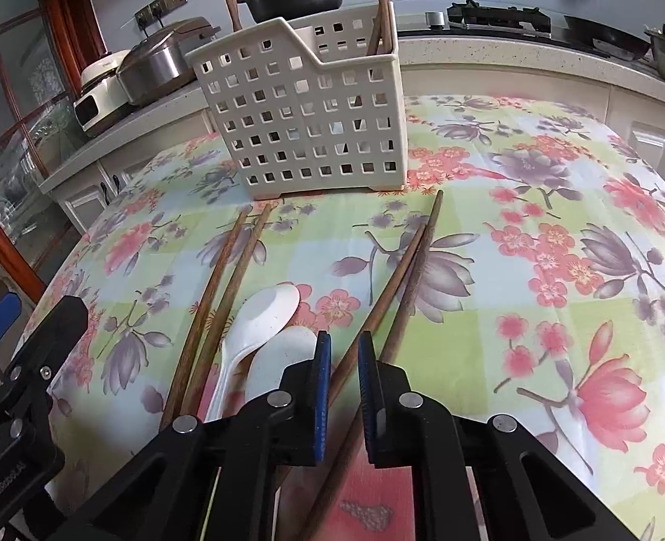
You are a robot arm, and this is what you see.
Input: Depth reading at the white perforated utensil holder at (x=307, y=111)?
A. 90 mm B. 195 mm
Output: B. 195 mm
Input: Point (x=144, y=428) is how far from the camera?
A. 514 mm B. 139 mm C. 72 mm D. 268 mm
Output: B. 139 mm
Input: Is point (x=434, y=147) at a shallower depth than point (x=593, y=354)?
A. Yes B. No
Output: B. No
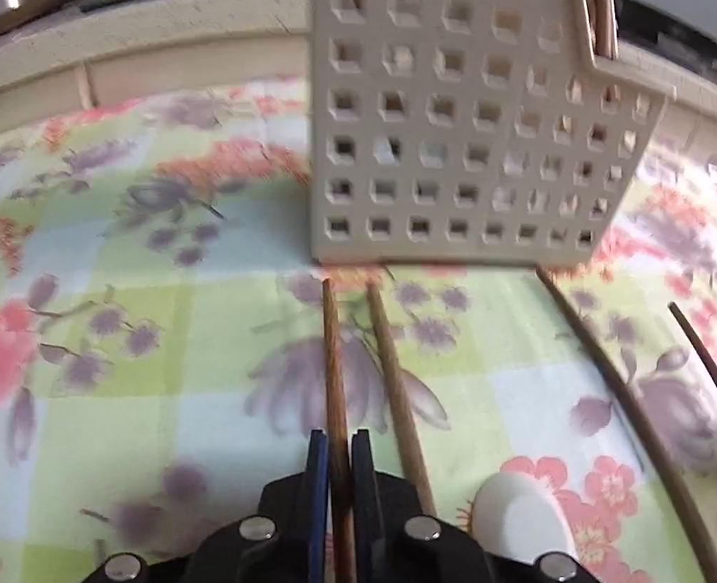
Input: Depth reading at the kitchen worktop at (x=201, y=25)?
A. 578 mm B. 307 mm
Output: B. 307 mm
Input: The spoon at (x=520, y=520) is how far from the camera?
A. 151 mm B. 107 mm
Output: B. 107 mm
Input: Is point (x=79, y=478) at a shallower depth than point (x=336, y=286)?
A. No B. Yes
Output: B. Yes
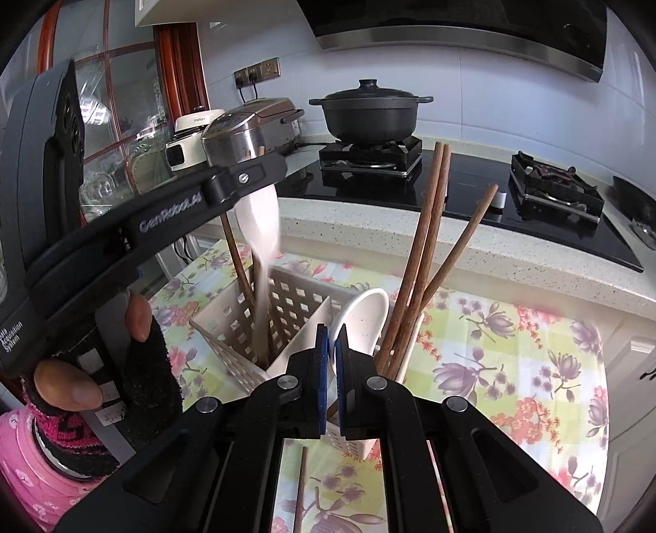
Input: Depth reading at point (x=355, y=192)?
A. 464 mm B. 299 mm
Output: A. 464 mm
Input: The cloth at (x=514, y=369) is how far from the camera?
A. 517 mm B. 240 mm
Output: B. 240 mm
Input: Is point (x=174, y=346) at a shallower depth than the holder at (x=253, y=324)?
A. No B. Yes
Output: A. No
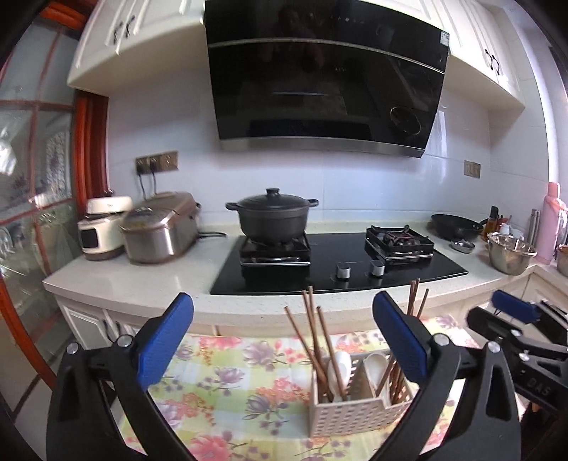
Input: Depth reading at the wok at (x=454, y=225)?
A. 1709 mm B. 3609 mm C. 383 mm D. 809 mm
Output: D. 809 mm
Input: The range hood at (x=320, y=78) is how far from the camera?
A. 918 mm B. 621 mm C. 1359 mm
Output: B. 621 mm
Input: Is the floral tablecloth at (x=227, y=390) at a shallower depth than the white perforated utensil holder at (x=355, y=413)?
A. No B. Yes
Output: A. No
